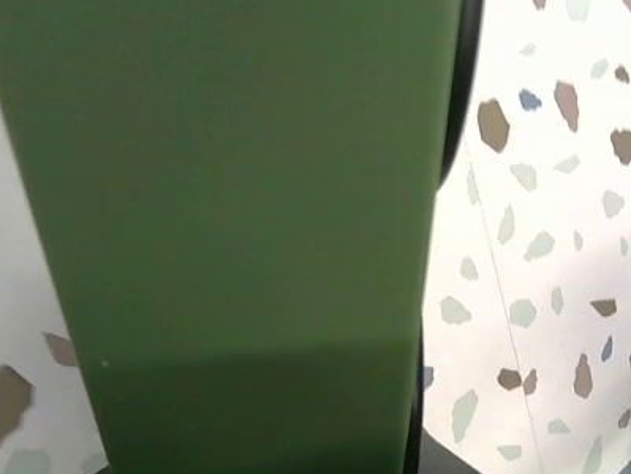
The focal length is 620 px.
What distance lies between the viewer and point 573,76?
241mm

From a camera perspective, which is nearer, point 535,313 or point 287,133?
point 287,133

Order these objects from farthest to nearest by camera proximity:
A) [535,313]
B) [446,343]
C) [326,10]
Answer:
[535,313]
[446,343]
[326,10]

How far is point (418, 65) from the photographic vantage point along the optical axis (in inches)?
1.87

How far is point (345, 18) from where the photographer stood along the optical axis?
0.046m

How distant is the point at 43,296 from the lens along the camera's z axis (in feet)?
0.502

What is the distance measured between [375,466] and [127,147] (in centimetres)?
4.4

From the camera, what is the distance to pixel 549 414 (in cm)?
25.0

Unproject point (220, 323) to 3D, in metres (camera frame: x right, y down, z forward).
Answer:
(-0.009, 0.008, 0.057)

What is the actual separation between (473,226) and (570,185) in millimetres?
54

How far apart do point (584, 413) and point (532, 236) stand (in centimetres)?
8.9

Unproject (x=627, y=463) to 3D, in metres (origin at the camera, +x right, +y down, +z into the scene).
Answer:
(0.150, 0.109, 0.281)

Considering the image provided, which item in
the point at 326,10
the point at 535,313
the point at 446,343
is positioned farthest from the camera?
the point at 535,313

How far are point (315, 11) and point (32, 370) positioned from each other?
13.7cm

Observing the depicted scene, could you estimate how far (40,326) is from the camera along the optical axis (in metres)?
0.153

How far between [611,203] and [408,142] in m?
0.239

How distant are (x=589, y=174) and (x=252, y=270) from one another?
0.753ft

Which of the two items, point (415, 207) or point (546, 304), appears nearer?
point (415, 207)

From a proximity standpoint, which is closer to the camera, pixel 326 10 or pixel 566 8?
pixel 326 10

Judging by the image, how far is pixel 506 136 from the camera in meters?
0.226

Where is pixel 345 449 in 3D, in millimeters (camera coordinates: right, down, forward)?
(3, 23, 66)

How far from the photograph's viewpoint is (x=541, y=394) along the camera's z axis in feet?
0.808

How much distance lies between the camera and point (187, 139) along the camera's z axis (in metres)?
0.049
